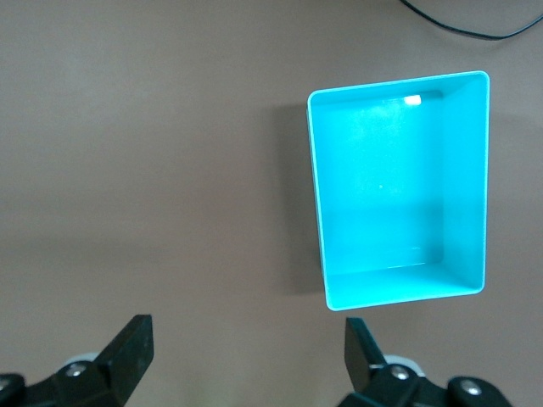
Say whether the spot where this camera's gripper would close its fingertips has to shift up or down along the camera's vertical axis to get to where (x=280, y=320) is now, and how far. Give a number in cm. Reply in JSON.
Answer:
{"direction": "down", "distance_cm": 15.5}

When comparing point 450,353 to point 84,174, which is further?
point 450,353

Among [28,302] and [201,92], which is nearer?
[201,92]

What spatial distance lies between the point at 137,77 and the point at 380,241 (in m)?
0.486

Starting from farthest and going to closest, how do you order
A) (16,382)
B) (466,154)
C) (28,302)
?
(28,302), (466,154), (16,382)

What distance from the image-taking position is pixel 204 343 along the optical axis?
0.617 m

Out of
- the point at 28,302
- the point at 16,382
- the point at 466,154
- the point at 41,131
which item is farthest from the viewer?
the point at 28,302

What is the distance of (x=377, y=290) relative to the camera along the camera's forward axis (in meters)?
0.523

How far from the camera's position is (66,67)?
0.509m

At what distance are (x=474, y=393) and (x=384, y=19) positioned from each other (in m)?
0.547

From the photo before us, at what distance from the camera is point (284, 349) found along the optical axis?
623 mm

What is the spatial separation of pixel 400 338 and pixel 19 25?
0.830 metres

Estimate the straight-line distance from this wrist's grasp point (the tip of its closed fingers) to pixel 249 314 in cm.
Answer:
46.5

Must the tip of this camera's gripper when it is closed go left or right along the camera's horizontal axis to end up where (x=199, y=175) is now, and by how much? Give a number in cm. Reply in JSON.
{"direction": "left", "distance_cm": 11.2}

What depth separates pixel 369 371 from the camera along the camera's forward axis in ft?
0.370

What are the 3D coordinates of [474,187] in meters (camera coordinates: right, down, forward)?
(0.291, -0.025, 0.472)

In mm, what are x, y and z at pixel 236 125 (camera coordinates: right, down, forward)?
(-60, -128, 533)

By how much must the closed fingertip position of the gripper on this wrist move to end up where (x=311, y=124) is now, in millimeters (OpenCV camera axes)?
(63, -170, 285)

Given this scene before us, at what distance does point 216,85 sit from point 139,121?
0.139 m

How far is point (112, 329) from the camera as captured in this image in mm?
607

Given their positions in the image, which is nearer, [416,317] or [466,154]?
[466,154]

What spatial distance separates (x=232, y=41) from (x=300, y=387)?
2.091ft

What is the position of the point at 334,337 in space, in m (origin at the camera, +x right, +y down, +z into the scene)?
(0.116, 0.250, 0.619)

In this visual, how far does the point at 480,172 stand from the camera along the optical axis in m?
0.455

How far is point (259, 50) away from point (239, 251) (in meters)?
0.332

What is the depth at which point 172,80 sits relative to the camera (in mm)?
516

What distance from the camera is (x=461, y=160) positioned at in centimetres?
49.8
